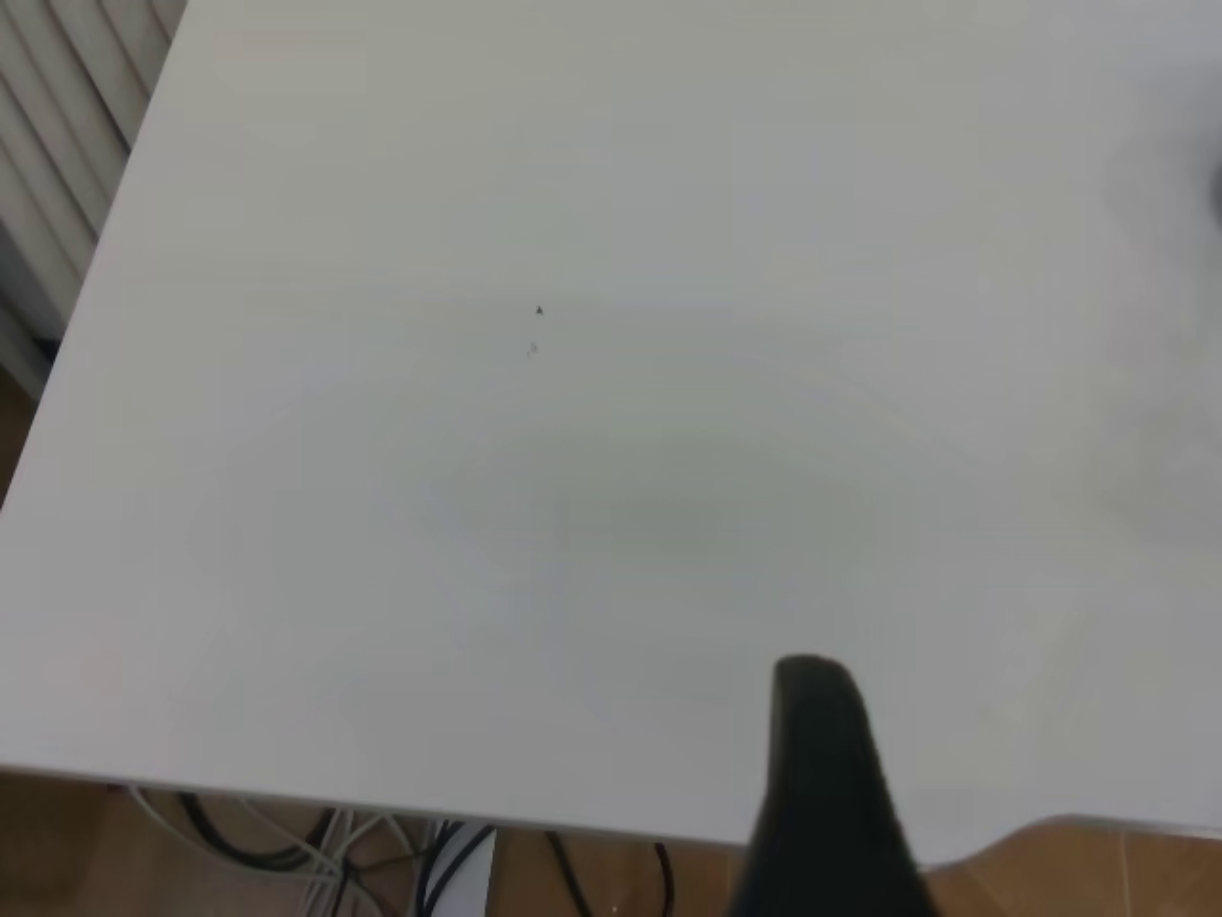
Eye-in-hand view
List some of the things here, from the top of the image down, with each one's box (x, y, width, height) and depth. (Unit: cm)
1. white radiator: [0, 0, 187, 395], 70.1 cm
2. black cable: [178, 793, 156, 78], 120.0 cm

